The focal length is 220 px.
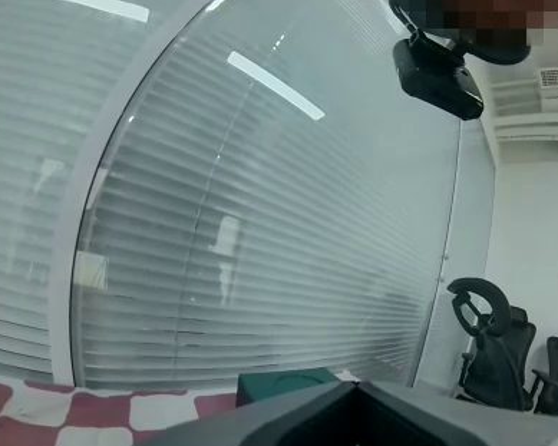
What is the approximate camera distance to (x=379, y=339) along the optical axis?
50.8cm

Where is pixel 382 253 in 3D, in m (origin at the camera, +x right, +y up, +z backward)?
(0.268, -0.074, -0.521)

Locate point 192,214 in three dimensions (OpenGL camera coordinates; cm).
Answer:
(-12.5, 1.5, -33.1)

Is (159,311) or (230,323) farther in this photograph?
(230,323)

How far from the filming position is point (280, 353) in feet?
1.218

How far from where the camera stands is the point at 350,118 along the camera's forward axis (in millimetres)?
481

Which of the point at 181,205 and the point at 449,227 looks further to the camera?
the point at 449,227

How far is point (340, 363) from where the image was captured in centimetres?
43.8

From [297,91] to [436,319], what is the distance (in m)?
0.954

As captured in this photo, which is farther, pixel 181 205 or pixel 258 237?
pixel 258 237

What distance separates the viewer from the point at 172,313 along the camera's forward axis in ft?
0.992

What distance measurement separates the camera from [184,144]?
32.9cm

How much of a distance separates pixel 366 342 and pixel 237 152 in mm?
531

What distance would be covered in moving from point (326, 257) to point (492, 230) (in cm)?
188.2

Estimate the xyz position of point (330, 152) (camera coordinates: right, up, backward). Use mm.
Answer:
(101, 150, -450)

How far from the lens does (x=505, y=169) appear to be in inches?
57.05

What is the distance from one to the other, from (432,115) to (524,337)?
177.8 centimetres

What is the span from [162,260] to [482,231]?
67.65 inches

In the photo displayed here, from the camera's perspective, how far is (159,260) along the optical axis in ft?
1.000

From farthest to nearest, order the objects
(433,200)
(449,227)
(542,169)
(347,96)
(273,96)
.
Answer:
(542,169)
(449,227)
(433,200)
(347,96)
(273,96)

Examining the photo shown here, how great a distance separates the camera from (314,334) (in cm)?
41.0

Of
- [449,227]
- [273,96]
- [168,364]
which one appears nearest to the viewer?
[168,364]

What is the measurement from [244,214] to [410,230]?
51.0cm
